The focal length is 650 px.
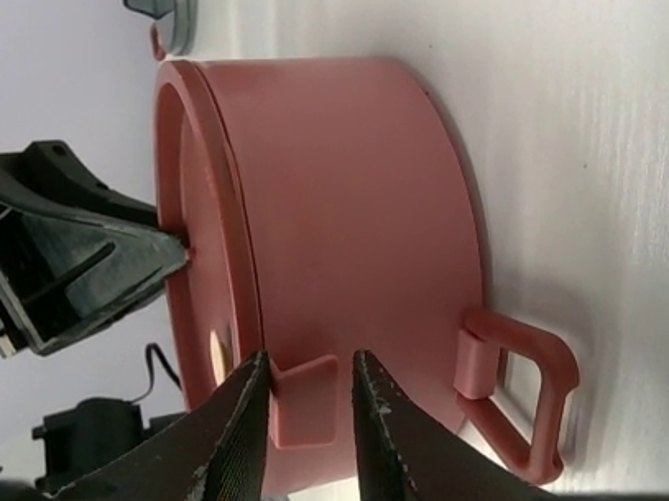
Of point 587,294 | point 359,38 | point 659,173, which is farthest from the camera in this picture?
point 359,38

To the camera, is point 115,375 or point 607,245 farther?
point 115,375

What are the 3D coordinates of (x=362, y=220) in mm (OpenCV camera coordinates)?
(7, -7, 166)

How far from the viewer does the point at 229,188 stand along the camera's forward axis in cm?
16.2

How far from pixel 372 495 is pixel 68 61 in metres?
0.753

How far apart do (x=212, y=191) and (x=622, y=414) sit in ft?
0.351

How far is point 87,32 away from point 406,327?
27.57 inches

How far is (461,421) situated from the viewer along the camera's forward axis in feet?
0.618

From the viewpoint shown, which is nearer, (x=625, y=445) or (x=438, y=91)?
(x=625, y=445)

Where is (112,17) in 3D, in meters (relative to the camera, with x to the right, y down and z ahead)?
(-0.256, -0.269, 0.744)

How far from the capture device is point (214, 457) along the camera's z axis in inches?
3.34

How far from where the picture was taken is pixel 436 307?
0.556 feet

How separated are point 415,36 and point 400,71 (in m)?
0.011

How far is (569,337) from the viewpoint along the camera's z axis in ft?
0.481

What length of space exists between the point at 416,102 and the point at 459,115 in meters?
0.014

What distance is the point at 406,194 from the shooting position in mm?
171

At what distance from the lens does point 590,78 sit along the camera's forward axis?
5.23 inches

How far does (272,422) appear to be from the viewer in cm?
15.7

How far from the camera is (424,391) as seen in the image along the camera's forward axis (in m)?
0.176

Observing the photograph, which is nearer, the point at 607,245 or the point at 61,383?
the point at 607,245

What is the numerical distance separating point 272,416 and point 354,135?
77mm

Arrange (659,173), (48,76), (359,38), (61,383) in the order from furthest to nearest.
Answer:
(61,383) → (48,76) → (359,38) → (659,173)

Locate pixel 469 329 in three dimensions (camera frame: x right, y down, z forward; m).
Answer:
(0.035, 0.021, 0.169)
